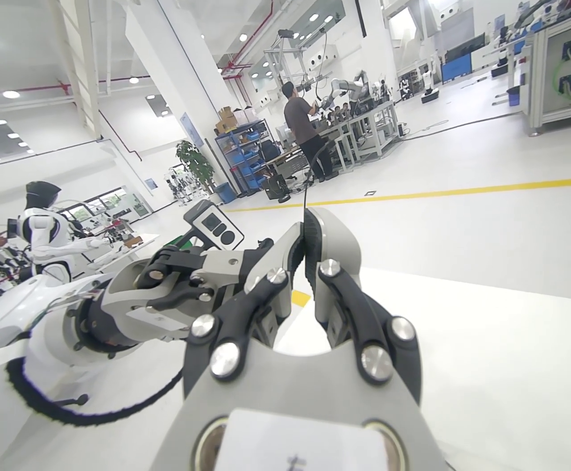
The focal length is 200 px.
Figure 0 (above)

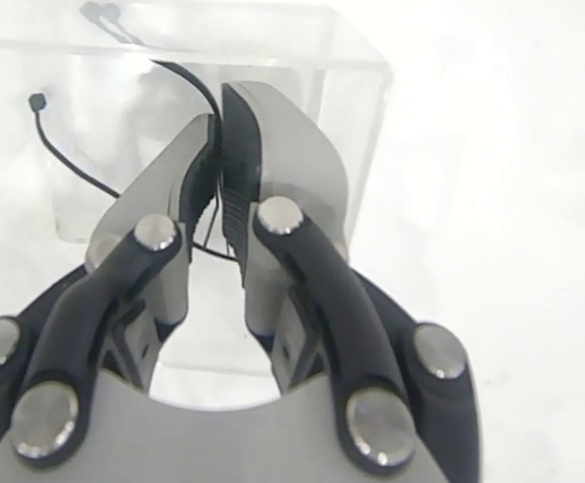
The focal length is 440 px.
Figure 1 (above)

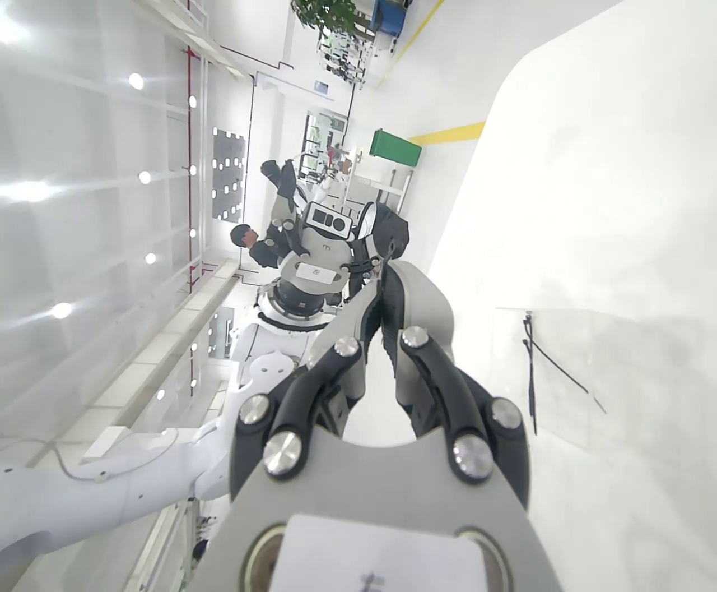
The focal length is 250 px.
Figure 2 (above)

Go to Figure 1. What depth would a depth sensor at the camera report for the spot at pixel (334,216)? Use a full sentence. Looking through the camera, the spot at pixel (334,216) is about 0.10 metres away.
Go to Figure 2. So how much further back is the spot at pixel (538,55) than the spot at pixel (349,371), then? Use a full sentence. The depth gap between the spot at pixel (349,371) and the farther spot at pixel (538,55) is 0.24 metres.
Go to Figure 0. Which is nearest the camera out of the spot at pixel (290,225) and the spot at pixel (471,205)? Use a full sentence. Out of the spot at pixel (290,225) and the spot at pixel (471,205), closest to the camera is the spot at pixel (471,205).
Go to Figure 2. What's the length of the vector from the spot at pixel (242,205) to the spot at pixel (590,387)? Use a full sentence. A straight line from the spot at pixel (242,205) to the spot at pixel (590,387) would be 6.74 metres long.
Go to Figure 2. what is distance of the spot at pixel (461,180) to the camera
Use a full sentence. The distance between the lens and the spot at pixel (461,180) is 1.70 metres.
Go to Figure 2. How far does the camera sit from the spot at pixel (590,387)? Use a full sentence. Measured from the camera, the spot at pixel (590,387) is 0.19 metres away.
